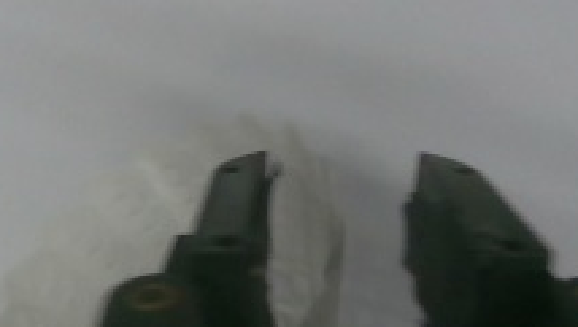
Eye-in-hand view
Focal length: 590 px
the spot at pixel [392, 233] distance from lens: 16.3 centimetres
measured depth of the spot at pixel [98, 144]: 16.4 centimetres
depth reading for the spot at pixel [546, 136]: 17.6 centimetres
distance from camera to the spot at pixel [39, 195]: 15.8 centimetres
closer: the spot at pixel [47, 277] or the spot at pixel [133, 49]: The spot at pixel [47, 277]
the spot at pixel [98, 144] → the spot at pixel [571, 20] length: 15.2 centimetres
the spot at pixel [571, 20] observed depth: 19.0 centimetres
